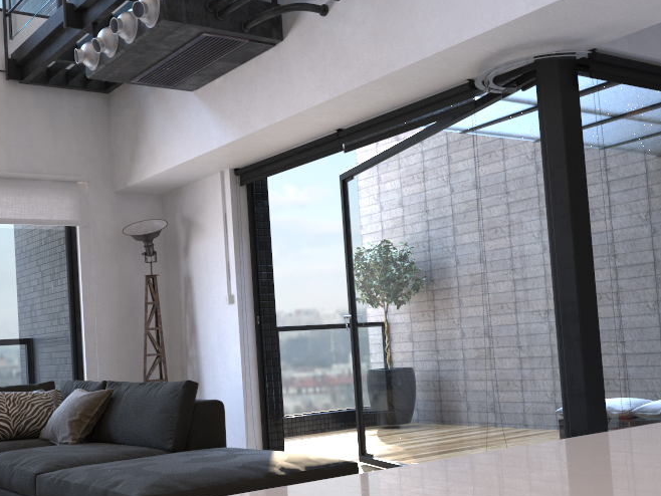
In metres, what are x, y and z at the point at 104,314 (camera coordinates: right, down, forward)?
(-1.64, 0.48, 6.38)

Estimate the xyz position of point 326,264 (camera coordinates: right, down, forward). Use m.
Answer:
(-0.19, 0.84, 44.77)

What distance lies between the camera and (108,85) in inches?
256

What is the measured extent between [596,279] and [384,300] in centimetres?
193

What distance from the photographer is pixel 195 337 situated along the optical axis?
20.9 feet

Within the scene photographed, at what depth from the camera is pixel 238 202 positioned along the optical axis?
604 cm

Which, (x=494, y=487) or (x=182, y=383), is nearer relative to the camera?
(x=494, y=487)

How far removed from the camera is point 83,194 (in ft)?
21.0

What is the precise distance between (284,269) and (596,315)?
4076 cm

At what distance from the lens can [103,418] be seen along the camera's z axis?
480 cm

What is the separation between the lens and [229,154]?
559 centimetres

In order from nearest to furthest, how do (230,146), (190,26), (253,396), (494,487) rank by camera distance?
(494,487), (190,26), (230,146), (253,396)

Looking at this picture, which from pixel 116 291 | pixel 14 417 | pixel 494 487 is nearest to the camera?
pixel 494 487

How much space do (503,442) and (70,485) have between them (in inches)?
87.5

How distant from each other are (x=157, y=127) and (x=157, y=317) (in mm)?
1393

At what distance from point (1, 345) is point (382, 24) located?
11.4ft

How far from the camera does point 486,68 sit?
426 cm

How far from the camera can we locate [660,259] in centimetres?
446

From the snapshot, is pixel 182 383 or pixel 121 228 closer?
pixel 182 383

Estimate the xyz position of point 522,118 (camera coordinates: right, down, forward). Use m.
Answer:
(0.91, -0.61, 4.38)

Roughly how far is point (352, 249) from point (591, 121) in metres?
2.40

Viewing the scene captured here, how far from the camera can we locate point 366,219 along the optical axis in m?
6.10

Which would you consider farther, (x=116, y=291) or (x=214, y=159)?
(x=116, y=291)
